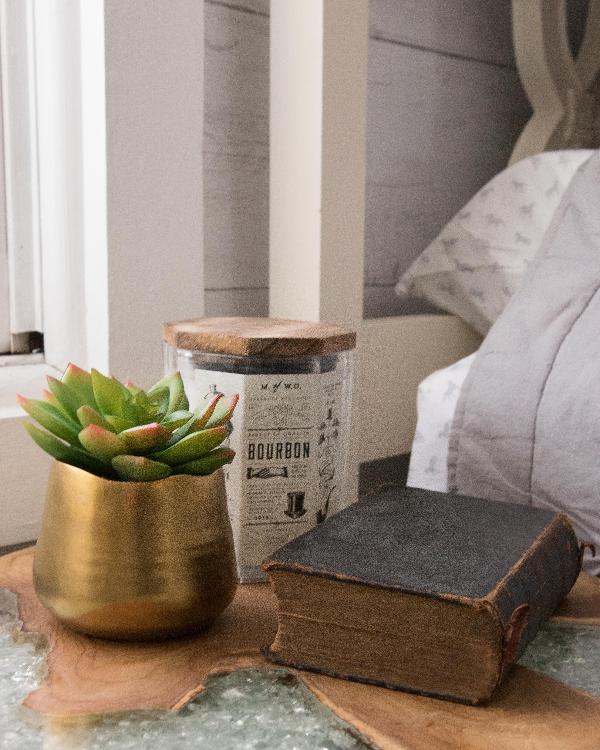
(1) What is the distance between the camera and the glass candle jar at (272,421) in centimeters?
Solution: 64.2
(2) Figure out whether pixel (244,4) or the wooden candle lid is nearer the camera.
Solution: wooden candle lid
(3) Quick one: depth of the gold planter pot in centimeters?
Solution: 56.5
